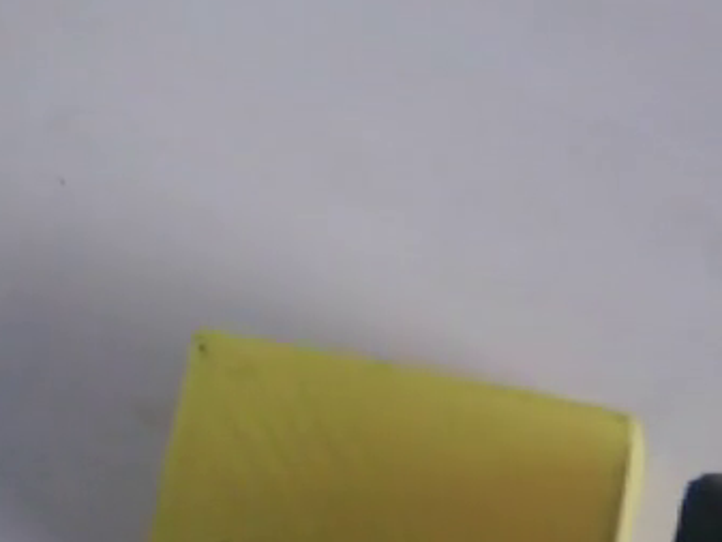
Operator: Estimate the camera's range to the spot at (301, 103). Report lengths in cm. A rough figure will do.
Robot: I'd estimate 22 centimeters.
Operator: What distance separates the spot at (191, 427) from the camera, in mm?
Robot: The spot at (191, 427) sits about 145 millimeters away.
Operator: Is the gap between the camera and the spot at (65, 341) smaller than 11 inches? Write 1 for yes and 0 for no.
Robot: 1
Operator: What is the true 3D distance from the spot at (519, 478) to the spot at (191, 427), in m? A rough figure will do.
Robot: Just about 0.04 meters.
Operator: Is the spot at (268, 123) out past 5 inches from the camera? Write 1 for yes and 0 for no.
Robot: 1
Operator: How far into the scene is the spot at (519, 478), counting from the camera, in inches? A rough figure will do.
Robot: It's roughly 5 inches from the lens.
